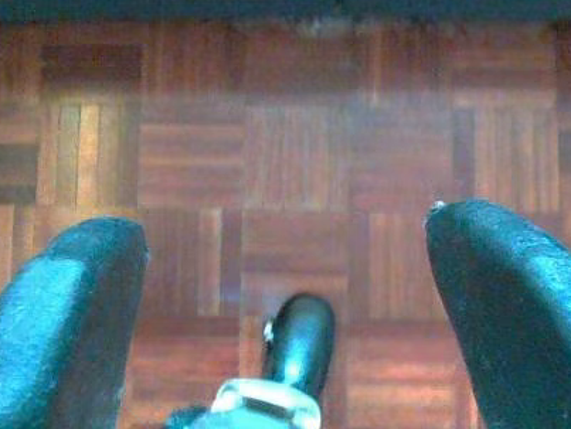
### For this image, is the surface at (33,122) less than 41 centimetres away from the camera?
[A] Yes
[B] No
B

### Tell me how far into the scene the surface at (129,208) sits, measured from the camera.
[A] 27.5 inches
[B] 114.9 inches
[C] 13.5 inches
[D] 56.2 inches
A

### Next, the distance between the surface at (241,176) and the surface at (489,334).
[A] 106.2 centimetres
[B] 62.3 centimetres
B

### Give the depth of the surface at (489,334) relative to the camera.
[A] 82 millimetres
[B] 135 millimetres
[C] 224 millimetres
A

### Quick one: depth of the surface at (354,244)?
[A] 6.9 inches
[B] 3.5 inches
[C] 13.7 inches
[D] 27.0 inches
D

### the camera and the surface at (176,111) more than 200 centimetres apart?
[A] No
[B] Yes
A

